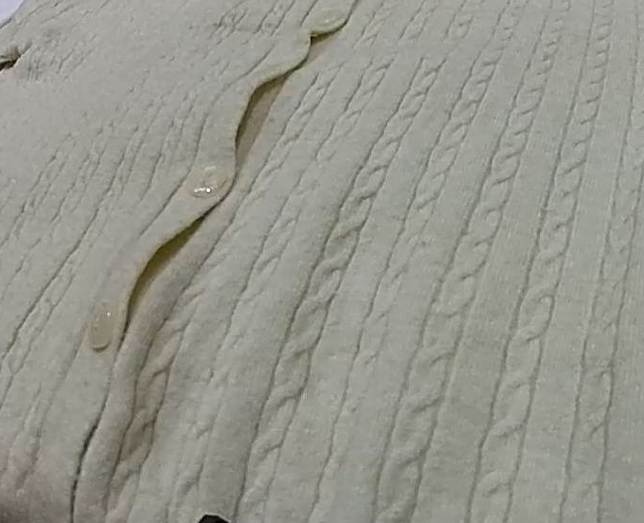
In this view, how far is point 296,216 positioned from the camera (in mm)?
152

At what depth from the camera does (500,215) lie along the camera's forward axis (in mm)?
136

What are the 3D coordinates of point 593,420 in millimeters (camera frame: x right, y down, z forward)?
(50, 29, 96)

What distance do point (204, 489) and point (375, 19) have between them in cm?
19.0

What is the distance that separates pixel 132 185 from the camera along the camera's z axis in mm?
183

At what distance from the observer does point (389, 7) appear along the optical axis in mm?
233

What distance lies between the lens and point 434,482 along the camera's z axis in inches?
3.79

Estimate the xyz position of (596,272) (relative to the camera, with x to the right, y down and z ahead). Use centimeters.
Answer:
(6.0, 0.1, 11.9)

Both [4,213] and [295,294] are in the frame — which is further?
[4,213]

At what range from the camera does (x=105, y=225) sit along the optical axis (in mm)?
172

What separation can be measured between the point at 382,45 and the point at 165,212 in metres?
0.102

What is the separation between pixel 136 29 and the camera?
282mm

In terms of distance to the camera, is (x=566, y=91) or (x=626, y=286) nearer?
(x=626, y=286)

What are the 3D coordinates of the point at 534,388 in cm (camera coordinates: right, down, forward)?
(4.0, 2.4, 10.4)

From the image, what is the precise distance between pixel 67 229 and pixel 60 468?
0.279 feet

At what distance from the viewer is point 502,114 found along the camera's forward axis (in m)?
0.165

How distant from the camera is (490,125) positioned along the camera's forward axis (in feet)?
0.531

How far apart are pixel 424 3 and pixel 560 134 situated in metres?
0.109

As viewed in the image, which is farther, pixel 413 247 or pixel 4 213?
pixel 4 213

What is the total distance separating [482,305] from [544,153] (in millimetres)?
56

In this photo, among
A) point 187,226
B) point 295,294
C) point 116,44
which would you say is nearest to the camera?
point 295,294

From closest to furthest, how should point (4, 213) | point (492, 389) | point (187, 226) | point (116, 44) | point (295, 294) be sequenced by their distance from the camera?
point (492, 389), point (295, 294), point (187, 226), point (4, 213), point (116, 44)
